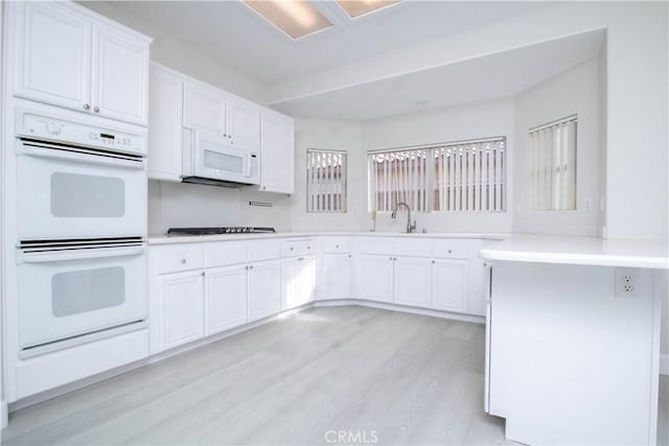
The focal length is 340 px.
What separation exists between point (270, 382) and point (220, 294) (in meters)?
0.95

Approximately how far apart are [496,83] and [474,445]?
125 inches

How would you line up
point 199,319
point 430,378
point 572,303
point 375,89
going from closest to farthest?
point 572,303, point 430,378, point 199,319, point 375,89

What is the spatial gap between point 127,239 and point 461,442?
7.14ft

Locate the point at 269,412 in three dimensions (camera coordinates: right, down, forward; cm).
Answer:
(-34, 98, 177)

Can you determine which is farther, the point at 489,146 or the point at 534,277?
the point at 489,146

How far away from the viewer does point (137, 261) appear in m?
2.23

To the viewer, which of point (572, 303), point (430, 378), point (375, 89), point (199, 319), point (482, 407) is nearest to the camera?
point (572, 303)

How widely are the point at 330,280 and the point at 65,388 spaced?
2.50 meters

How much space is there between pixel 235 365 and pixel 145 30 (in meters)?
2.87

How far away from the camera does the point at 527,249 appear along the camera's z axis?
4.46ft

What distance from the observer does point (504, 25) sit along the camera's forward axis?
9.23ft

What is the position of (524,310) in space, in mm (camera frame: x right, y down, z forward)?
(846, 392, 1527)

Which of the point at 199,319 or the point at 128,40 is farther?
the point at 199,319

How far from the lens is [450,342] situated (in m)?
2.82

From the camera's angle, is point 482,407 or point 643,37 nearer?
point 482,407

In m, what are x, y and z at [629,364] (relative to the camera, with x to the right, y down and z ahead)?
(1.19, 0.57, 1.37)

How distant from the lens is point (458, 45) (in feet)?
9.88

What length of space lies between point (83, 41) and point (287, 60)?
199 centimetres

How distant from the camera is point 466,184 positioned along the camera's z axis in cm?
409

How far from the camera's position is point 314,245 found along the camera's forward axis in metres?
3.86

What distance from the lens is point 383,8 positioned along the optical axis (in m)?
2.69

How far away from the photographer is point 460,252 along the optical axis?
3.43 meters
